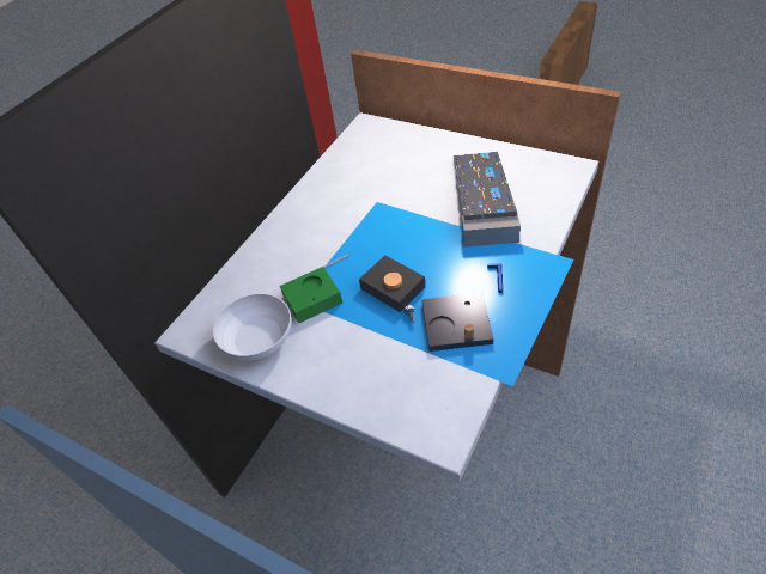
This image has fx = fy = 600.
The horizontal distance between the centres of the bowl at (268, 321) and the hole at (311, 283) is 13 centimetres.
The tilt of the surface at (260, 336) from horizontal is 0 deg.
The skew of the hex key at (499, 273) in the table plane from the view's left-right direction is 85 deg.
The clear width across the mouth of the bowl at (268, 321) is 13 centimetres.
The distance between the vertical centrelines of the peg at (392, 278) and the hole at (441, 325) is 13 centimetres.
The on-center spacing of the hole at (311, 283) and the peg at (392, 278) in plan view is 15 centimetres.
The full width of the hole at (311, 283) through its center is 4 centimetres.
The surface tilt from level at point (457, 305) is 1 deg.
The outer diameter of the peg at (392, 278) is 3 centimetres.
